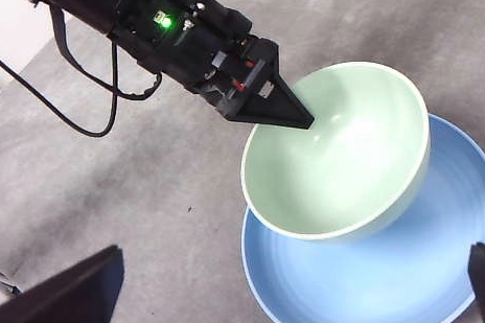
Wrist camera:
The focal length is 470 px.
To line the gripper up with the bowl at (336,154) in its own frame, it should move 3.2 centimeters to the right and 6.9 centimeters down.
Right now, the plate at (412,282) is 23.1 centimeters from the gripper tips.
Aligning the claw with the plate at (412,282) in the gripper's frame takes 8.1 centimeters to the right and 13.6 centimeters down.
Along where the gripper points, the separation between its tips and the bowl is 24.2 centimeters.
